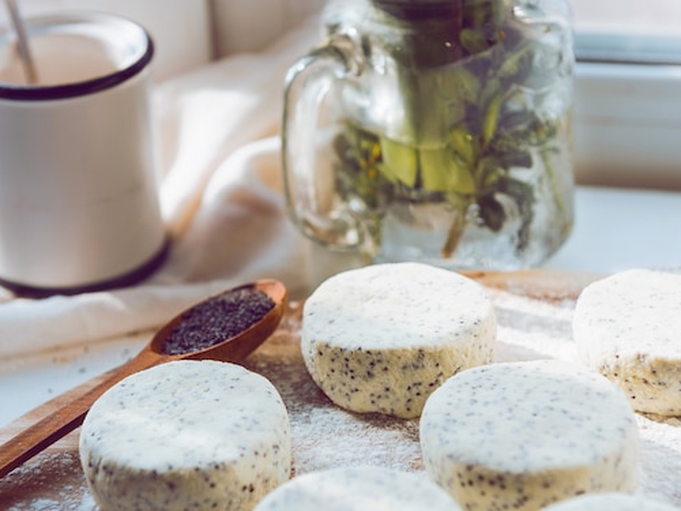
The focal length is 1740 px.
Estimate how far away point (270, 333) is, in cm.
65.9
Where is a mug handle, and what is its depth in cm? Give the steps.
Position in the image: (307, 145)
Edge pixels: (315, 49), (320, 243)
Size in the image = √((320 - 315)² + (243 - 49)²) = 194 px
True size ≈ 7.8 cm
Depth = focal length · true size / size in the image = 1740 · 7.8 / 194 = 70.0 cm
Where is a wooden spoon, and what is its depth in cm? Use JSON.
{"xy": [72, 416], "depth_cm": 61.7}
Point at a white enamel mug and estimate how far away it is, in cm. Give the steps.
Position in the image: (61, 154)
Edge pixels: (48, 15), (78, 290)
Size in the image = √((78 - 48)² + (290 - 15)²) = 277 px
True size ≈ 11.1 cm
Depth = focal length · true size / size in the image = 1740 · 11.1 / 277 = 69.7 cm
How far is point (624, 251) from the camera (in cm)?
73.5
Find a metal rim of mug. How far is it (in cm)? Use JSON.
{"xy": [51, 91], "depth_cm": 66.5}
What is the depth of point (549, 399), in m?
0.579
